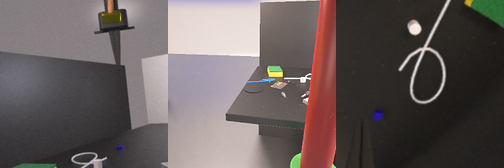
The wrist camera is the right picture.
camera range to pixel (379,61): 0.43m
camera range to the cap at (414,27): 0.37m
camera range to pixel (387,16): 0.37m
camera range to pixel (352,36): 0.38m
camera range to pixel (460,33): 0.43m
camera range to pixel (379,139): 0.60m
